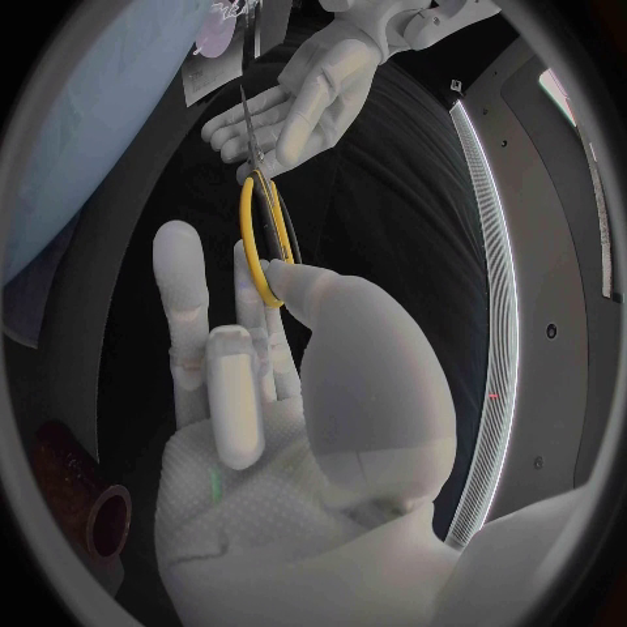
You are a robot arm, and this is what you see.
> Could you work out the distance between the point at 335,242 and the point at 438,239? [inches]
24.9
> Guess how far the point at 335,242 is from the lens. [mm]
595
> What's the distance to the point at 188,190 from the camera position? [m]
0.467
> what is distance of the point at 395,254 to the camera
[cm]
66.2
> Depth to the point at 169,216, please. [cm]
44.5
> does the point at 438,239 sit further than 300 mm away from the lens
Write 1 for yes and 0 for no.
1
